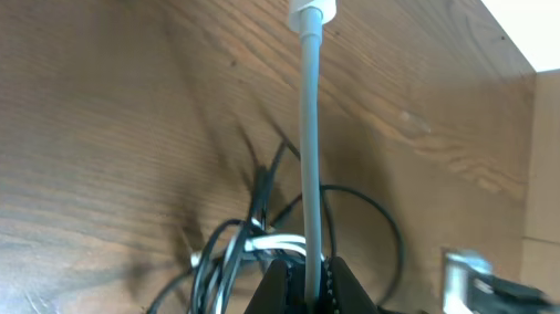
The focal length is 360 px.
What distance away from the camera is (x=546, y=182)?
718mm

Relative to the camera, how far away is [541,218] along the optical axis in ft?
2.342

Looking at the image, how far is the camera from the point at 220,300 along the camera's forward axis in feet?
0.996

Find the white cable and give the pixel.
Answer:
(311,153)

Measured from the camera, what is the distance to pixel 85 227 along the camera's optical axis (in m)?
0.264

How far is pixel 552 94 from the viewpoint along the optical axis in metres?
0.738

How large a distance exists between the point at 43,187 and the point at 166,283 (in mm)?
121

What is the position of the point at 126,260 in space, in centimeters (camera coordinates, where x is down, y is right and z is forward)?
(7.9, -11.8, 28.3)

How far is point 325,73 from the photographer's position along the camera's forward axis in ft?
1.361

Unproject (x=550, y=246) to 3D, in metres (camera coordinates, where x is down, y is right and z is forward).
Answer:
(0.178, 0.541, 0.700)

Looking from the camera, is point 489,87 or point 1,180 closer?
point 1,180

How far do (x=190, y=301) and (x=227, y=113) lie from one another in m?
0.165

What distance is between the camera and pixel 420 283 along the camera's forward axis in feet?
1.865

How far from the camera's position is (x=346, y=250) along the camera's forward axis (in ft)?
1.471

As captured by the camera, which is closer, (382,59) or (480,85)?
(382,59)

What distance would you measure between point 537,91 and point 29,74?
2.974ft

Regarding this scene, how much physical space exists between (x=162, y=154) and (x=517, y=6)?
2.232ft

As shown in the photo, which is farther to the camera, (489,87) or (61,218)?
(489,87)
